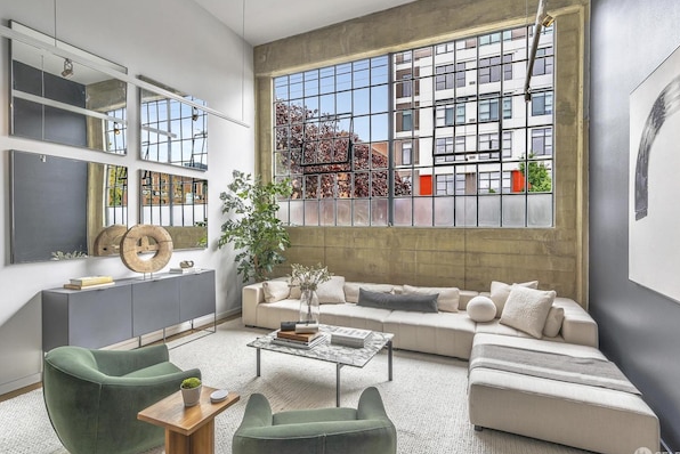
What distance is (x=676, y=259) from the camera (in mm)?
1919

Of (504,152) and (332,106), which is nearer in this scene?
(504,152)

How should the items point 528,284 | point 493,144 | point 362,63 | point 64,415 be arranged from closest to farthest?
point 64,415
point 528,284
point 493,144
point 362,63

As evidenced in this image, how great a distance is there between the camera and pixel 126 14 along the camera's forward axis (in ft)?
13.1

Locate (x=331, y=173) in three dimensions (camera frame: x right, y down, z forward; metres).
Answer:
(-0.14, -0.90, 5.63)

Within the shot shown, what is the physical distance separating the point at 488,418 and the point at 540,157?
3.40 m

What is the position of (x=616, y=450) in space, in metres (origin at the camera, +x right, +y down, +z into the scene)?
(1.72, 1.38, 2.04)

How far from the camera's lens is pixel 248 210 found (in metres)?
5.65

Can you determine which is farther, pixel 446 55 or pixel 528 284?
pixel 446 55

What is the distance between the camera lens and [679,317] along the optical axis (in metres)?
1.97

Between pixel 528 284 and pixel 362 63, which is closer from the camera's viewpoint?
pixel 528 284

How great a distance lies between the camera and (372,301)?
175 inches

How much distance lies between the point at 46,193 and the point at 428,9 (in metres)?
5.24

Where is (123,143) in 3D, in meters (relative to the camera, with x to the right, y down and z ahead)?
(-2.53, -0.98, 3.93)

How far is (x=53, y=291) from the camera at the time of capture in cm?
316

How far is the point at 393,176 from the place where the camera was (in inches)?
205

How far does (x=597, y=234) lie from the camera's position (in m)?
3.57

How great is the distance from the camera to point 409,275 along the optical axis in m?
4.98

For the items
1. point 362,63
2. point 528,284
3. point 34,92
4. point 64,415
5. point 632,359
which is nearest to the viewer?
point 64,415

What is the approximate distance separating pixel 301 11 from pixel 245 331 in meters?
4.88

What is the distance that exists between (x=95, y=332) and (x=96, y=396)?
1.64 m

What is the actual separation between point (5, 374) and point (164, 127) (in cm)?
305

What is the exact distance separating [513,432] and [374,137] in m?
4.24
